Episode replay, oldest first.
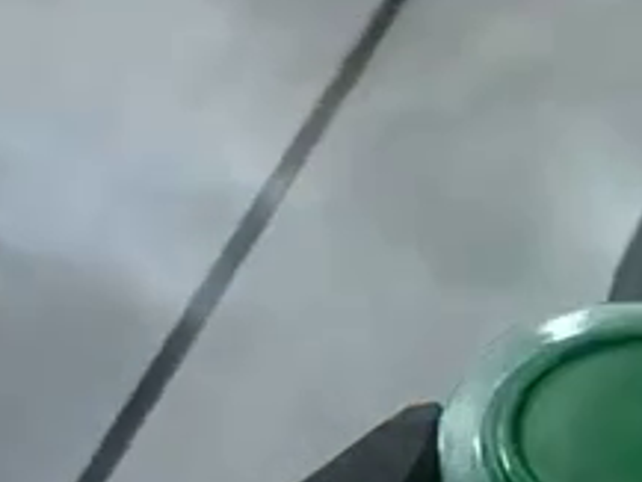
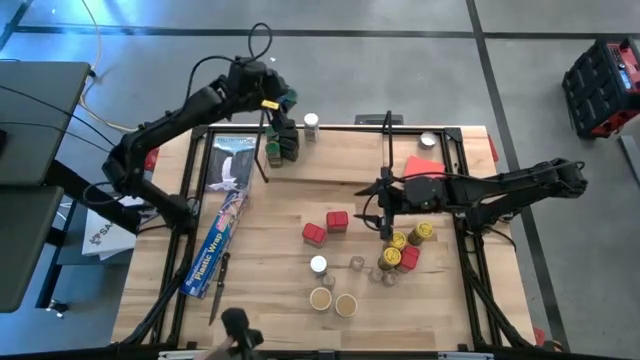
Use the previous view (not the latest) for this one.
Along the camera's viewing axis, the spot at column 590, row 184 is 1.64 m out.
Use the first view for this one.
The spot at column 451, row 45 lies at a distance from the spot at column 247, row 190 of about 0.55 m.
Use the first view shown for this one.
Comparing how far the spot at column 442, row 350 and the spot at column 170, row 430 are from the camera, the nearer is the spot at column 442, row 350.
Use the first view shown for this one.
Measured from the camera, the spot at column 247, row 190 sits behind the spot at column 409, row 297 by 0.48 m.
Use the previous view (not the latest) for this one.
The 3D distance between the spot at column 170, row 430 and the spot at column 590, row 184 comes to 0.92 m.
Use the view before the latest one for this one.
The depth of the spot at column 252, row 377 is 1.88 m.
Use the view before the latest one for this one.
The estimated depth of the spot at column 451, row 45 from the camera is 2.11 m.
